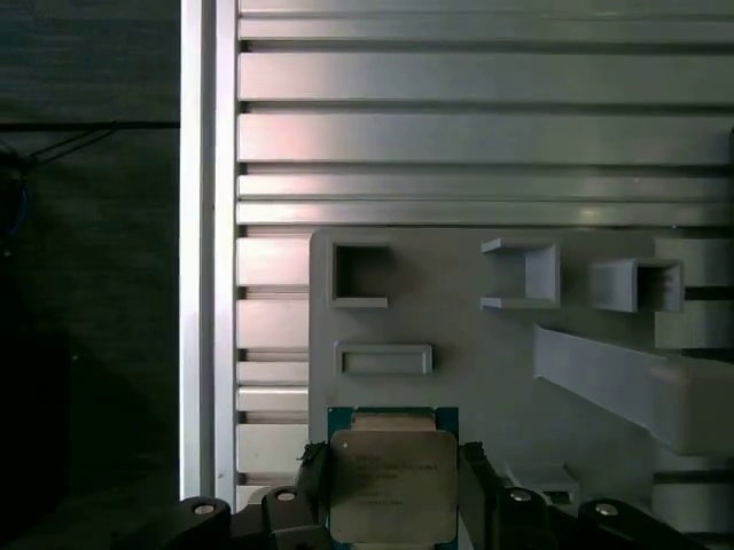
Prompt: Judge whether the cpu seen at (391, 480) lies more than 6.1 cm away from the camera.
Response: yes

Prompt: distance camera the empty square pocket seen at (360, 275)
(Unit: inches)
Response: ~11.2 in

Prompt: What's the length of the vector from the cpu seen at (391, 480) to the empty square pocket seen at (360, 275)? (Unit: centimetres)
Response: ~15.2 cm

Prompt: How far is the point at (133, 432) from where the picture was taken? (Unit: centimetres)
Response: ~111.6 cm

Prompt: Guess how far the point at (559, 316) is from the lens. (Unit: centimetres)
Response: ~28.5 cm

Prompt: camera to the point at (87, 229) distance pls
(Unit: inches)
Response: ~44.5 in

